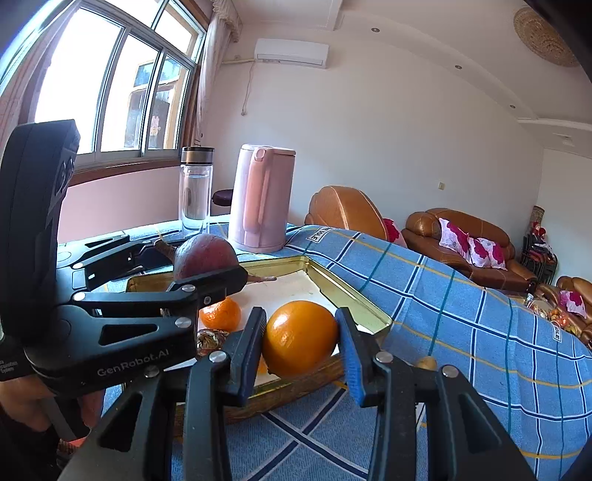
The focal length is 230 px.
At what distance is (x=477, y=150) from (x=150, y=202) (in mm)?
3807

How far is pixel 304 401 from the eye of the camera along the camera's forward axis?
0.612 feet

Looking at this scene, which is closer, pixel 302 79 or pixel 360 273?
pixel 360 273

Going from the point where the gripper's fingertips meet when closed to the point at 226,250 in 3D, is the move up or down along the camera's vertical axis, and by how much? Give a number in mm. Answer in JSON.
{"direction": "up", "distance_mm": 39}

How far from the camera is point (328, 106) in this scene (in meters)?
2.095

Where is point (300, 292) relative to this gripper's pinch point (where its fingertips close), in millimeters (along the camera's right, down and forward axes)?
(2, 22, 223)

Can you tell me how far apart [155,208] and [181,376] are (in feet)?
6.074

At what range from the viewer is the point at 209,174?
379 millimetres

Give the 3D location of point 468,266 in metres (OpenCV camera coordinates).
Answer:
(1.653, 0.119, 1.760)

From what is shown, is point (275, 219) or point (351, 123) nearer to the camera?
point (275, 219)

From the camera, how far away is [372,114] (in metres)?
2.110

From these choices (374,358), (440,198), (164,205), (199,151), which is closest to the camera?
(374,358)

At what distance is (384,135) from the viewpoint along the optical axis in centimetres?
220.0

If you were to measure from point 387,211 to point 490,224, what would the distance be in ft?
5.379

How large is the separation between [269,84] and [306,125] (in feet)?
2.189

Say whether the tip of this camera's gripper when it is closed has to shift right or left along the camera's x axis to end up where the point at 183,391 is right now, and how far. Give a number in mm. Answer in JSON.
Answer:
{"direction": "left", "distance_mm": 40}

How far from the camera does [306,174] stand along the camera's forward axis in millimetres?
2416

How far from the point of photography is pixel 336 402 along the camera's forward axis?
0.613ft

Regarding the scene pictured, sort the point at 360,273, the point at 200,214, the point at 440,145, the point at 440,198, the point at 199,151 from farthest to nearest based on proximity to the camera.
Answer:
the point at 440,198, the point at 440,145, the point at 360,273, the point at 200,214, the point at 199,151

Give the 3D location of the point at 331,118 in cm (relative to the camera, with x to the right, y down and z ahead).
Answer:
(35.6, -149.5, 214.9)

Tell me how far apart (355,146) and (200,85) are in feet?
5.813

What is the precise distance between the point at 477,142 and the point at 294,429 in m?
3.573

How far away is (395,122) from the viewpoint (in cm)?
212.6

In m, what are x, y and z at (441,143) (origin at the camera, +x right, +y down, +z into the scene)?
(1.779, -1.392, 2.177)

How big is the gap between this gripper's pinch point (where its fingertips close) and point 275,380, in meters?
0.066

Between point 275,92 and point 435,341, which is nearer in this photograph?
point 435,341

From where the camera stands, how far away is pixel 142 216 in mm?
1375
